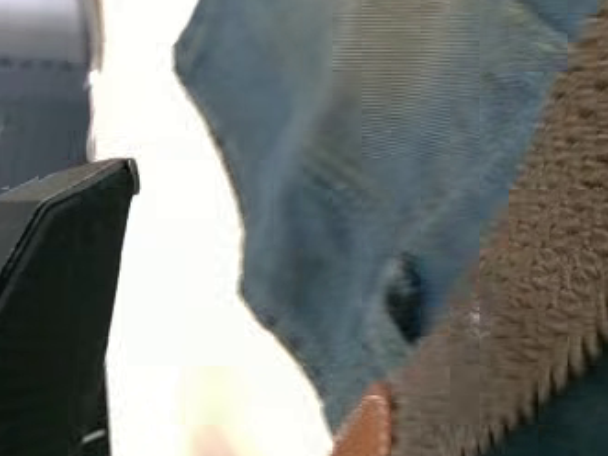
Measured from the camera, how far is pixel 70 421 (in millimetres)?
79

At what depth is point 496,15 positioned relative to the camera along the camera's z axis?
0.463ft

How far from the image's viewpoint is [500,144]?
0.456 ft

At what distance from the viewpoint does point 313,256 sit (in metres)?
0.223

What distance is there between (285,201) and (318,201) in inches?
0.80

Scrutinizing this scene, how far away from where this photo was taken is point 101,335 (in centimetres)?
9.1

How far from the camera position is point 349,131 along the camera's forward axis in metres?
0.200

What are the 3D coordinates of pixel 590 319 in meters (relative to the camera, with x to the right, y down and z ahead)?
(0.035, 0.011, 0.087)

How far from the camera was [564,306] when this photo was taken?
3.57 inches

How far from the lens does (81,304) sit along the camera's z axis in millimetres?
82

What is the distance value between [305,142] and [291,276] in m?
0.044

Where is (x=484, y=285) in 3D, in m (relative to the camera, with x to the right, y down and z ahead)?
(0.028, 0.009, 0.110)

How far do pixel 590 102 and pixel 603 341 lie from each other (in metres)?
0.029

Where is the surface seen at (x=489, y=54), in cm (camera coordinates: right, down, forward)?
(3.8, -3.6, 14.4)

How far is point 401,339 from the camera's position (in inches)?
6.89

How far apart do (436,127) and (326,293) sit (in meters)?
0.072
